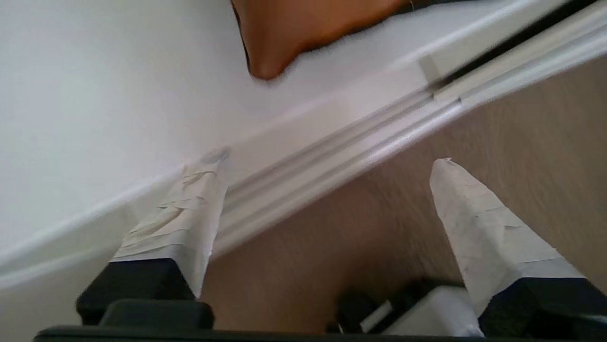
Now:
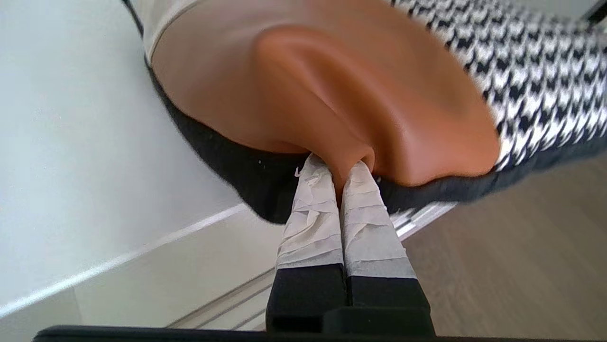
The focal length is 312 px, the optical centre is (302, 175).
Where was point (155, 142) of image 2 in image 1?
out of view
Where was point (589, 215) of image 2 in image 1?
out of view
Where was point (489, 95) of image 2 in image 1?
out of view
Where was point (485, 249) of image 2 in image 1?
[527, 134]
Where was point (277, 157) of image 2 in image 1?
moved
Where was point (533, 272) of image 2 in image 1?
[568, 160]
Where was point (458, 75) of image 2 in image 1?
out of view
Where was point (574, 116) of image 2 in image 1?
out of view
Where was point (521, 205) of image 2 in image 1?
[577, 87]
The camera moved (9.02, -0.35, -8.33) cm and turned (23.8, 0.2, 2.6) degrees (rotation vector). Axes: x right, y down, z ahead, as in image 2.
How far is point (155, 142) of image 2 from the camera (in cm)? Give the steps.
Same point in image 1: out of view, so can't triangulate
Estimated depth ≈ 31.2 cm
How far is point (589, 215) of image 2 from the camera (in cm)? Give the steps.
Same point in image 1: out of view, so can't triangulate
Estimated depth ≈ 118.6 cm
